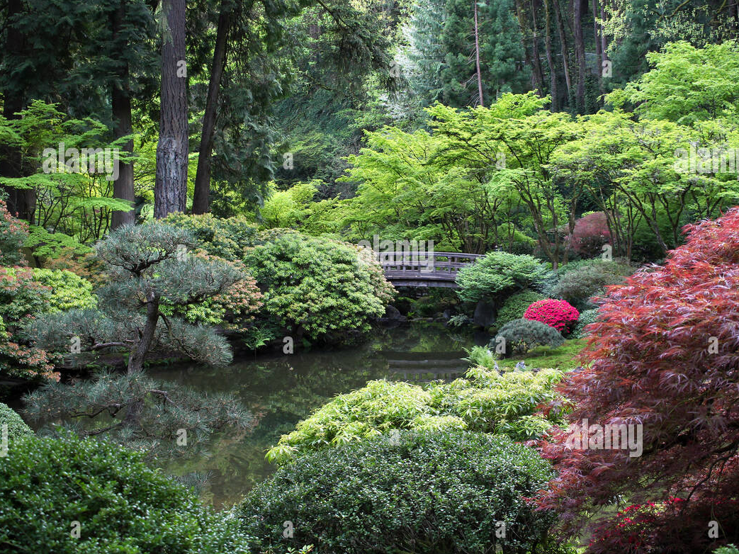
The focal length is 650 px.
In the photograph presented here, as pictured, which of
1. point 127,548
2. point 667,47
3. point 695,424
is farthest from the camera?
point 667,47

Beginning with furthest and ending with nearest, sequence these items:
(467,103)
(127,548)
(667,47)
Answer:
(467,103)
(667,47)
(127,548)

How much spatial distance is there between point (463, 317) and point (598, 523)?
522 inches

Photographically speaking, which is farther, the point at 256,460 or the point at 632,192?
the point at 632,192

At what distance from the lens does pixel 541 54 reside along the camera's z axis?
98.9ft

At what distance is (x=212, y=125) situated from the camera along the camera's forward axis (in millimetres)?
15800

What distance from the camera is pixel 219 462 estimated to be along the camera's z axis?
835cm

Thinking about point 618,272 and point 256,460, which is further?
point 618,272

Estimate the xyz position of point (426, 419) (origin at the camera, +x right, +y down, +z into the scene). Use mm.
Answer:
(524, 1310, 5949)

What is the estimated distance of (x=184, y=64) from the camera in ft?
43.1

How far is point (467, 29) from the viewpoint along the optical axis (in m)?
25.6

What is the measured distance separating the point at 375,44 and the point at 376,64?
1.43 ft

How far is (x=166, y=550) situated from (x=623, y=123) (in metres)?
14.3

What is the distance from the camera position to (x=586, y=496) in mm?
3651

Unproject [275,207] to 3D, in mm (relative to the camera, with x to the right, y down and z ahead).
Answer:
(-3127, -2322, 21823)

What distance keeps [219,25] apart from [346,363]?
8424 millimetres

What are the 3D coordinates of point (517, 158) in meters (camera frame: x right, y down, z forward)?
(3.91, -3.13, 17.02)

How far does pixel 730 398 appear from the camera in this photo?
10.9 ft

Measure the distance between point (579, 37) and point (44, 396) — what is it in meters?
25.0

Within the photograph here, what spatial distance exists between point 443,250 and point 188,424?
49.8 ft

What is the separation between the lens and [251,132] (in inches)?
671

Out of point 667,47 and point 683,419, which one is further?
point 667,47

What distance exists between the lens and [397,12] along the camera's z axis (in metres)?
31.6
